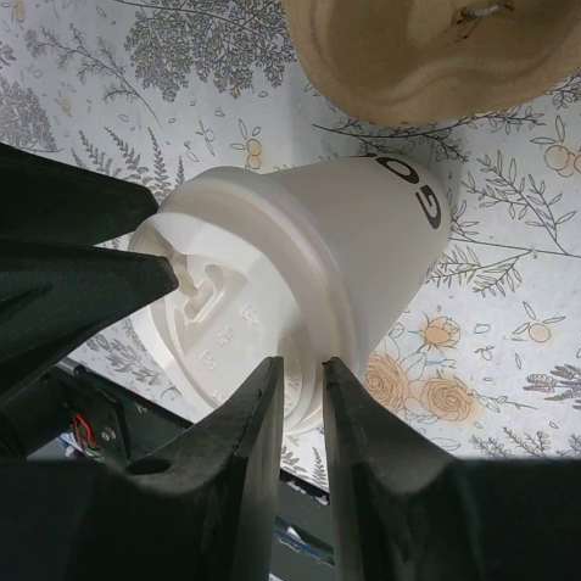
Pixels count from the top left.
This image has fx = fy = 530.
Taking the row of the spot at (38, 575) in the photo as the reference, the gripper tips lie above it.
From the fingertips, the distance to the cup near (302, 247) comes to 3.2 cm.
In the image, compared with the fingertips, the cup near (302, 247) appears higher.
